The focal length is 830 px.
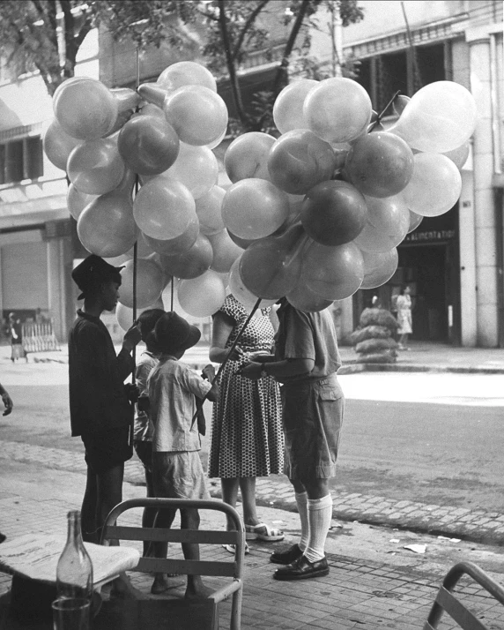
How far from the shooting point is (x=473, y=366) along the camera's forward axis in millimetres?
17312

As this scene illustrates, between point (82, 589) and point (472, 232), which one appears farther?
point (472, 232)

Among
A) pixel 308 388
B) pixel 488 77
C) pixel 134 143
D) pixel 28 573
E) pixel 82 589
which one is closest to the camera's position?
pixel 82 589

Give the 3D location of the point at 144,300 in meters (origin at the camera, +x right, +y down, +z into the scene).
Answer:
(-0.60, -0.08, 4.68)

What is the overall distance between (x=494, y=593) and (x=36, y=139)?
2847 centimetres

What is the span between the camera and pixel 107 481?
4.50m

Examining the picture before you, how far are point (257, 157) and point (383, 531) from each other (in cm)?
326

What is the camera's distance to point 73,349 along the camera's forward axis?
4.55 meters

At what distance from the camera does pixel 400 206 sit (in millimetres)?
4008

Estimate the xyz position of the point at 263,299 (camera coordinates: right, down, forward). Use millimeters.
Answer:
(61, -79, 4281)

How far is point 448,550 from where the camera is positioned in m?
5.62

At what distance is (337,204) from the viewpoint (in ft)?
11.8

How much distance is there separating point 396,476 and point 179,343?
3.88 metres

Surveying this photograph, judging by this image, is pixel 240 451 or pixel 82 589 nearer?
pixel 82 589

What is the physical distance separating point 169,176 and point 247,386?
6.13 feet

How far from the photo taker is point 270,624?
425 cm

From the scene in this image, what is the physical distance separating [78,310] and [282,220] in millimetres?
1377

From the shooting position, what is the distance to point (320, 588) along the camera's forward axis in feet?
15.6

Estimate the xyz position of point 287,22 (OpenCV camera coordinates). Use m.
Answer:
(0.53, -4.30, 12.23)

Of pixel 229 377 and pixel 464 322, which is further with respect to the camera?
pixel 464 322

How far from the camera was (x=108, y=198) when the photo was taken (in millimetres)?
4188

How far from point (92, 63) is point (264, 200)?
23921 millimetres

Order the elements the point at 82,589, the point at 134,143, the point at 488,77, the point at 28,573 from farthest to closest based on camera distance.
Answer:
the point at 488,77 > the point at 134,143 > the point at 28,573 > the point at 82,589
